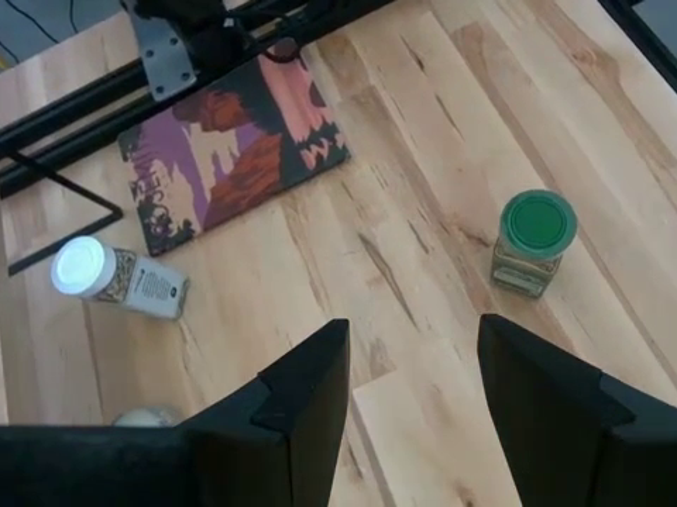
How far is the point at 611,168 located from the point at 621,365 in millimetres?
164

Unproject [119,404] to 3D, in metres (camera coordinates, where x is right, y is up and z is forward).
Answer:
(-0.194, -0.135, 0.422)

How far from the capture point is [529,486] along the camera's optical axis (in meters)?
0.077

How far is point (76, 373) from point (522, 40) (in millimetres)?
528

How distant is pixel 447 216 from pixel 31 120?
47.4 centimetres

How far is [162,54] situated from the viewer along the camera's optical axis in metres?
0.512

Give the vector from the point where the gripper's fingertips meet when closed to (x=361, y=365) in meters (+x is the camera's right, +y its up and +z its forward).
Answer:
(0.000, -0.072, 0.265)

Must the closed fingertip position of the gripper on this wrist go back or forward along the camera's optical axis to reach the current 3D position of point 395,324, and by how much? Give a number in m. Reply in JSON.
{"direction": "forward", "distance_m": 0.268}

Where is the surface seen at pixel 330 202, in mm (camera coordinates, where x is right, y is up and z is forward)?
(-6, 48, 428)

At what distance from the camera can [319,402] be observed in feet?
0.236

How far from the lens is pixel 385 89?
0.451 m

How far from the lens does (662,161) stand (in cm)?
35.7

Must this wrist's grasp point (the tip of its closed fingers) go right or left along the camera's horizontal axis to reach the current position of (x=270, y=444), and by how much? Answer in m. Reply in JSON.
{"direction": "left", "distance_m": 0.028}

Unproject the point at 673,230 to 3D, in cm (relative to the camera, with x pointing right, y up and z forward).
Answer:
(26.6, 1.9, 33.9)

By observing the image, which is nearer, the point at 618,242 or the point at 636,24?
the point at 618,242

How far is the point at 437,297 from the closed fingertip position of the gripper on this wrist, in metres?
0.273

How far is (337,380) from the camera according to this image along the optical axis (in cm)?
8.5

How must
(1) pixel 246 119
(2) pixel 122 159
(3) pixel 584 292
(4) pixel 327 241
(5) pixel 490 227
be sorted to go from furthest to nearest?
(2) pixel 122 159
(1) pixel 246 119
(4) pixel 327 241
(5) pixel 490 227
(3) pixel 584 292

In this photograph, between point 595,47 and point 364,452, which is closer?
point 364,452

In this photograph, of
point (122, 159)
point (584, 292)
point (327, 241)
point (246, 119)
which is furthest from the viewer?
point (122, 159)

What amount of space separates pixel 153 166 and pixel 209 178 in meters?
0.068

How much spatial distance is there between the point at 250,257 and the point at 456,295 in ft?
0.627

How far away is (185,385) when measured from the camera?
0.411 m

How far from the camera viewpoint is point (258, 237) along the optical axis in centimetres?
43.7

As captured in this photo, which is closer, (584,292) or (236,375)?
(584,292)

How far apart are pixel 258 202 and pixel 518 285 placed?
0.809 feet

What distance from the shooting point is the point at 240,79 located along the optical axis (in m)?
0.483
